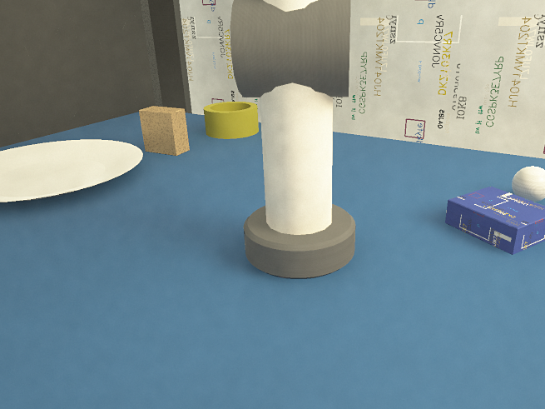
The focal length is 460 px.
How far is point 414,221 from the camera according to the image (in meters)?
0.50

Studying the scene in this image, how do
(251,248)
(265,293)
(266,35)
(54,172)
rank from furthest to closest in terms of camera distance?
(54,172), (251,248), (265,293), (266,35)

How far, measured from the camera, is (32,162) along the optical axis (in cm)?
74.3

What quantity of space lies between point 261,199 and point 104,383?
1.032 feet

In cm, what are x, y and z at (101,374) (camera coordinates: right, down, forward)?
(-11.6, 11.5, 31.7)

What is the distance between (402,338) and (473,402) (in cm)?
6.7

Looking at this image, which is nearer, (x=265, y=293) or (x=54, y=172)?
(x=265, y=293)

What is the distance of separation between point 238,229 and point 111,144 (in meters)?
0.37

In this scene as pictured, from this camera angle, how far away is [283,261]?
402mm

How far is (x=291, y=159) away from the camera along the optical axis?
0.39 meters

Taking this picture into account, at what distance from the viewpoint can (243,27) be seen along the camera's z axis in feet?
1.13

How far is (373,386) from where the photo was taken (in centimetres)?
29.2

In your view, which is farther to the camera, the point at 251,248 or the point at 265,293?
the point at 251,248

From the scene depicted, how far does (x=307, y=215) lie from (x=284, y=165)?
50 mm

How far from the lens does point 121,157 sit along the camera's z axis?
72.4 centimetres

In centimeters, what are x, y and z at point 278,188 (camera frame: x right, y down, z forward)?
(0.5, -1.4, 40.3)

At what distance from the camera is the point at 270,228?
428 millimetres

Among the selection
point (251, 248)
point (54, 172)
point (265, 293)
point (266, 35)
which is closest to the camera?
point (266, 35)

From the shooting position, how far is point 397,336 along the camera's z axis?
1.100 feet

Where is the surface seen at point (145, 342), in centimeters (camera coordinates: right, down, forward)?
(-9.3, 10.2, 34.4)

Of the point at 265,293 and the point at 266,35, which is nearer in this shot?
the point at 266,35

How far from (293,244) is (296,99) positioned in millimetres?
122

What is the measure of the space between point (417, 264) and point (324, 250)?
9.5 cm
